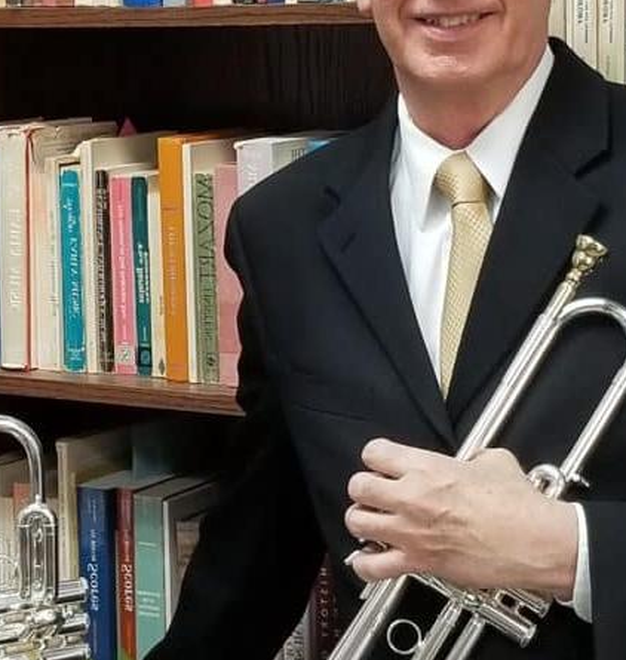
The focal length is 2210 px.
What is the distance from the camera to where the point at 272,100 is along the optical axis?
261 centimetres

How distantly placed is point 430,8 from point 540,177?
152mm

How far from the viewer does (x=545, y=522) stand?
60.6 inches

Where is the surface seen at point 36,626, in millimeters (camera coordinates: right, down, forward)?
(-214, 229, 1697)

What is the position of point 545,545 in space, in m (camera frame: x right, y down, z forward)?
(0.16, 0.15, 1.54)

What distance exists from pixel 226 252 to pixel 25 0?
0.55m

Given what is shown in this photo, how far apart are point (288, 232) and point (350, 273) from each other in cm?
10

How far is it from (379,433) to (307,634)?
629 mm

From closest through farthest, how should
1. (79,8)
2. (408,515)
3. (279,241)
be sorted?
(408,515), (279,241), (79,8)

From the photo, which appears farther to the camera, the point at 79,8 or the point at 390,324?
the point at 79,8

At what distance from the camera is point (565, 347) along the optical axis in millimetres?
1673

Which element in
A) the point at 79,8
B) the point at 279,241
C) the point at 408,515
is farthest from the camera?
the point at 79,8

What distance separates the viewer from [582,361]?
1666 millimetres

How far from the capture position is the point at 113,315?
2.34 meters

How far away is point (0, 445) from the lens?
2.57 m

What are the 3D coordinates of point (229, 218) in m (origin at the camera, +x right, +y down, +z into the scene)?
(-0.07, -0.10, 1.96)

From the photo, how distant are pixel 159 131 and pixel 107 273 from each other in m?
0.34

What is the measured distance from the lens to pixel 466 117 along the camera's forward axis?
1746 millimetres

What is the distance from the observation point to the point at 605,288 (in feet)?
5.43

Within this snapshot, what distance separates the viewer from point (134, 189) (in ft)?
7.60

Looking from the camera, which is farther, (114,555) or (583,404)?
(114,555)

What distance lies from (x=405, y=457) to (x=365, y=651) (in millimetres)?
207
